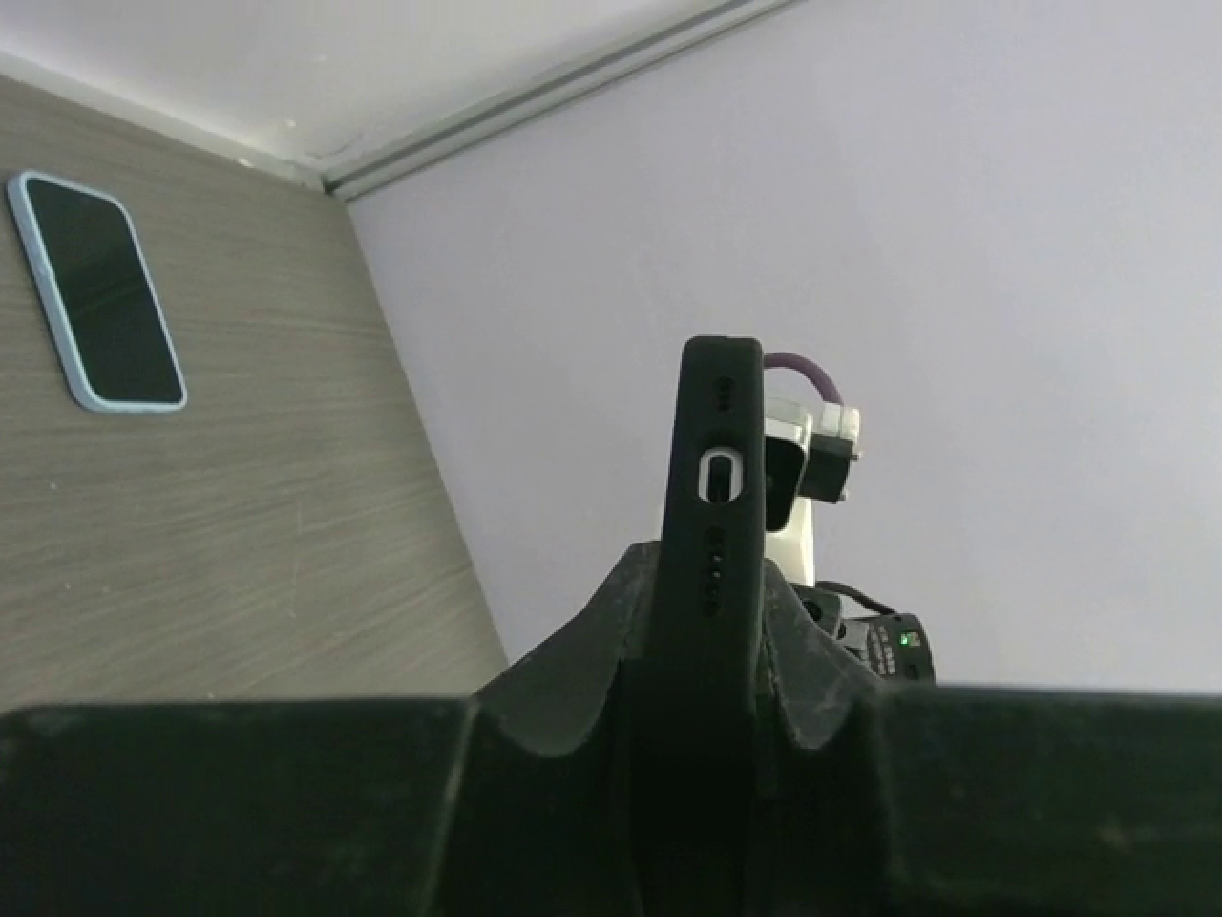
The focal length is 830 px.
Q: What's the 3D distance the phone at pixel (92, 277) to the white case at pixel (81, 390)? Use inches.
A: 3.2 in.
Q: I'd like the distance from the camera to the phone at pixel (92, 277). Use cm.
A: 51.7 cm.
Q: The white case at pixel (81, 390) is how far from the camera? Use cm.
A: 48.6 cm.
